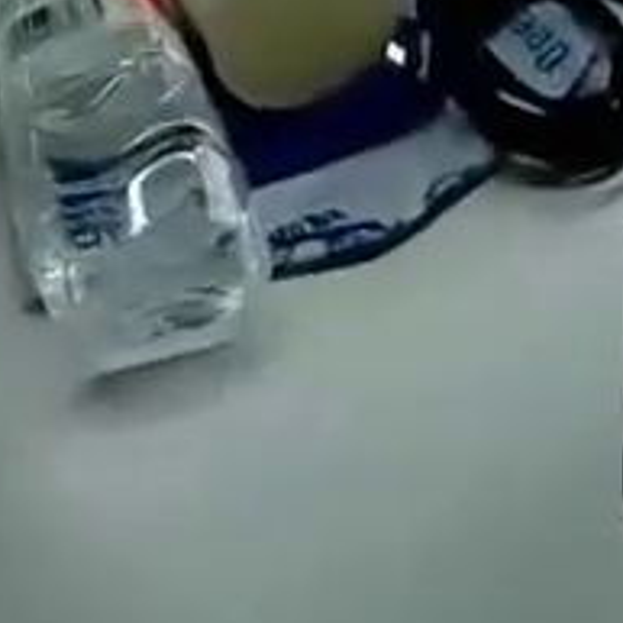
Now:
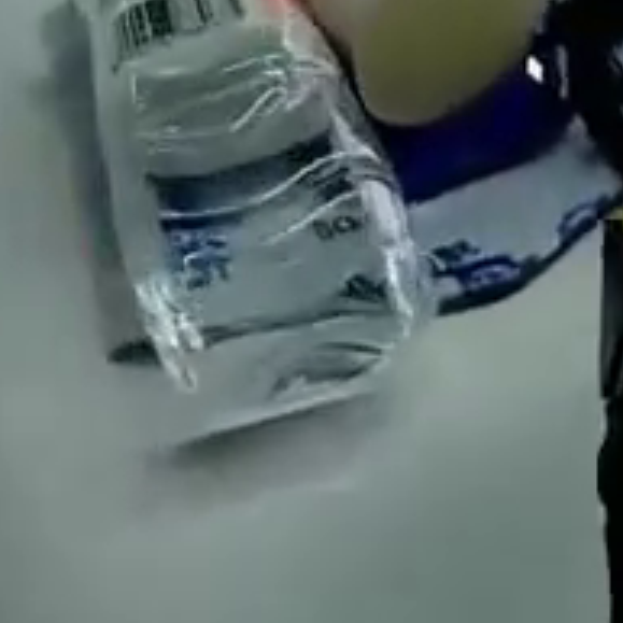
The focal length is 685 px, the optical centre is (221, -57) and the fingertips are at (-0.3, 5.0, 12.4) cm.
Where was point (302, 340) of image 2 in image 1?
[168, 291]
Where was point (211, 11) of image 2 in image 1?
[80, 18]
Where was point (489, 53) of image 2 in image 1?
[343, 41]
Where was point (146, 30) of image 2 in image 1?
[31, 38]
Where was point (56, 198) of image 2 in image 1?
out of view
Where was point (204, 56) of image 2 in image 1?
[83, 58]
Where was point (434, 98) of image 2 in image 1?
[300, 84]
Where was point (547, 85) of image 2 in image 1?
[408, 67]
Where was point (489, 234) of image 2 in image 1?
[361, 202]
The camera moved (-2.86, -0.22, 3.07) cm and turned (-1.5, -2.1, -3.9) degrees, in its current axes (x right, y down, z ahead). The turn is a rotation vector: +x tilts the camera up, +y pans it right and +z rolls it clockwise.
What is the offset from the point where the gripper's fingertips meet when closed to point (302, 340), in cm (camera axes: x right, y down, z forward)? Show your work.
Match in image 1: (168, 291)
Lens distortion: too large to triangulate
Estimated depth ≈ 12.3 cm
Right of the camera ≈ 1.7 cm
Down from the camera ≈ 8.1 cm
Offset = (right, down, depth) - fingertips = (1.7, 8.1, 12.3) - (-0.3, 5.0, 12.4) = (2.0, 3.1, -0.1) cm
Would the fingertips close on that exact spot? no
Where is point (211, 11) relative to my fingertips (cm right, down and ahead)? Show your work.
Match in image 1: (80, 18)
Lens distortion: small
Corrected for the turn = (80, 18) rotated by (1.5, 2.1, 3.9) degrees = (102, -9)
Disparity in x = 102 - 211 = -109 px
Pixels from centre = 102 - 221 = -119 px
Depth = (focal length * move right - pixels from centre * move ahead) / disparity = (685 * (-2.86) - (-119) * 3.07) / (-109) = (-1959.1 - (-365.33)) / (-109) = -1593.77 / (-109) = 14.6 cm
Right of the camera = (x - centre x) * depth / focal length = (211 - 221) * 14.6 / 685 = -0.2 cm
Down from the camera = (y - centre y) * depth / focal length = (11 - (-57)) * 14.6 / 685 = 1.4 cm
Offset = (right, down, depth) - fingertips = (-0.2, 1.4, 14.6) - (-0.3, 5.0, 12.4) = (0.1, -3.6, 2.2) cm
Would the fingertips close on that exact spot? no
